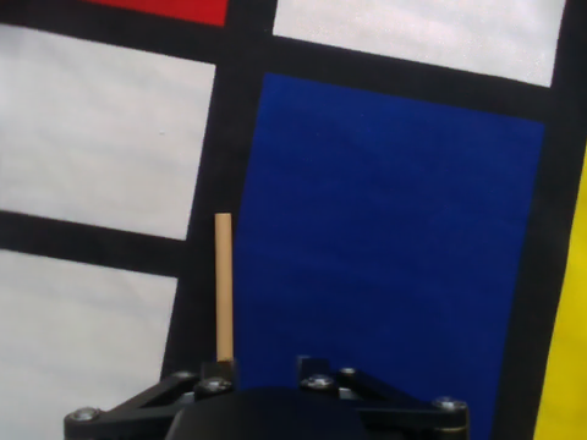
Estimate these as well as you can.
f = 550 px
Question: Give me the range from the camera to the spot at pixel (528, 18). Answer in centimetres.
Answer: approximately 31.4cm

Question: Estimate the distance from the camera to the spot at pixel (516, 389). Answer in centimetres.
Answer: approximately 31.8cm

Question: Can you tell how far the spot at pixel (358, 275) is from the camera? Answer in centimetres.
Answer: approximately 31.0cm

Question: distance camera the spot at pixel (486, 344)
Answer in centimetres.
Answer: approximately 31.6cm

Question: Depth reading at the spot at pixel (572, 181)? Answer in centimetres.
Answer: approximately 31.8cm

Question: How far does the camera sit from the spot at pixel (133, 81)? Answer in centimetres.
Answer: approximately 29.8cm

